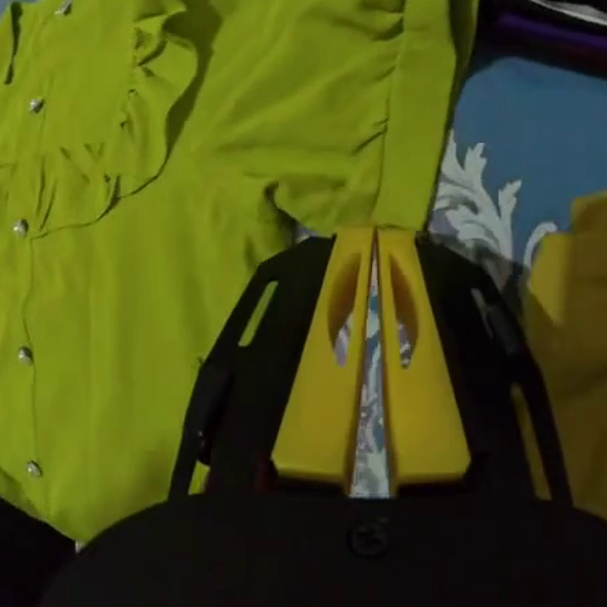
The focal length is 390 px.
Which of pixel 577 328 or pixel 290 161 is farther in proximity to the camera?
pixel 290 161

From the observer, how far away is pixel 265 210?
26.4cm

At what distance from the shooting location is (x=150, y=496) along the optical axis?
362 millimetres

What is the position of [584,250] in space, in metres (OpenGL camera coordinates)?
(0.133, 0.022, -0.150)

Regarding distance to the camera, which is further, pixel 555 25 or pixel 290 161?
pixel 290 161

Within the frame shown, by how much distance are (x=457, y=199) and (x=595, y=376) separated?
5.67 inches

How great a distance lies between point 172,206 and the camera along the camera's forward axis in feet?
1.03

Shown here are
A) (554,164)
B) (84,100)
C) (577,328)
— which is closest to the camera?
(577,328)

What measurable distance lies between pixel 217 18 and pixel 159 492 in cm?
44.6

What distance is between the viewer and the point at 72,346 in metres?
0.40

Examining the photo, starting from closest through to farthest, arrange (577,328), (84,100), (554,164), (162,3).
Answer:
(577,328)
(554,164)
(162,3)
(84,100)

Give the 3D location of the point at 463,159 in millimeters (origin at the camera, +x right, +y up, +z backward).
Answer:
(106, 95, -229)

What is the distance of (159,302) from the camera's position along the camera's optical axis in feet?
1.09

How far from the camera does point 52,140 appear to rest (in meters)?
0.39

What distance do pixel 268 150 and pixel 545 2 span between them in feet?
0.68

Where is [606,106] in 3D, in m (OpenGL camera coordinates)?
(0.202, 0.128, -0.182)

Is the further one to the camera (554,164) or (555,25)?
(554,164)

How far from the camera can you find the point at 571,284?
154mm

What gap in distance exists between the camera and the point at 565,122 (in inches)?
7.76

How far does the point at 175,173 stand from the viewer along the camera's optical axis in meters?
0.31

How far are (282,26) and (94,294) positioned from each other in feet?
1.02

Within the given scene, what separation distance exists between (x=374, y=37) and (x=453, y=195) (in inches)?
4.87

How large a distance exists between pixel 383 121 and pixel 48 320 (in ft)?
1.39
